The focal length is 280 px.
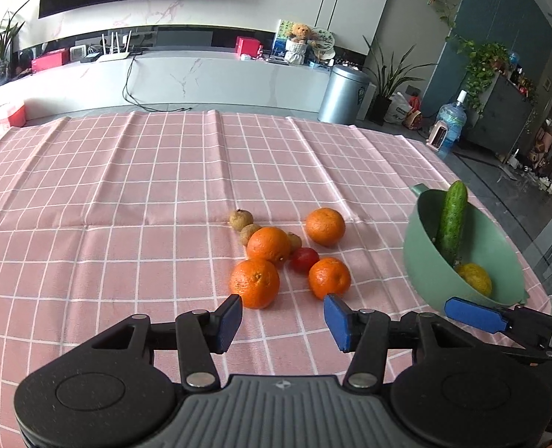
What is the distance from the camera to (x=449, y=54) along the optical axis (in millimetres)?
1779

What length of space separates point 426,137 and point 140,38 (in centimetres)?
233.9

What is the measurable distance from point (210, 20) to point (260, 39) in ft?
1.224

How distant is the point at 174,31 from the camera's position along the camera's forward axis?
1.368 metres

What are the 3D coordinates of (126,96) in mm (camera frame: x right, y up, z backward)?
(-885, 763, -1338)

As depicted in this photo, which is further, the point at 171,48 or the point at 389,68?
the point at 389,68

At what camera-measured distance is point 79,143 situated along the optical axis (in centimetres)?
38.2

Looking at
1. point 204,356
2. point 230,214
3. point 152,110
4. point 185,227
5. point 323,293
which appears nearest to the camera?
point 204,356

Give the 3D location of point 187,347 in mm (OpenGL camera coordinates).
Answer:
(-27, -37, -75)

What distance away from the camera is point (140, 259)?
25.6 cm

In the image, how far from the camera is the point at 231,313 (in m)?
0.116

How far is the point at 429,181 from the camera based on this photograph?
1.757ft

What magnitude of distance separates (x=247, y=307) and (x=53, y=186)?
32.9cm

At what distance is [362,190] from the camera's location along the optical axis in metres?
0.433

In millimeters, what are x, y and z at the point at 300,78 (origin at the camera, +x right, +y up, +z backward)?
(148, 927, -1572)

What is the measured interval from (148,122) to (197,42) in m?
1.452

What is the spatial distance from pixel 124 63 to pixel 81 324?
5.162 feet

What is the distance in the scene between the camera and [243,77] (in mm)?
1487

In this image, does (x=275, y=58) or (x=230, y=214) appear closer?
(x=230, y=214)

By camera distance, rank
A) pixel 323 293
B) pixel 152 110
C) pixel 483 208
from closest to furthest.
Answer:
pixel 323 293 < pixel 483 208 < pixel 152 110

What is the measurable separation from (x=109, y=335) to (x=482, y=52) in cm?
300.4

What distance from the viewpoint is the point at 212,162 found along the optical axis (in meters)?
0.402

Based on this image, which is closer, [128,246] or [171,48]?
[128,246]
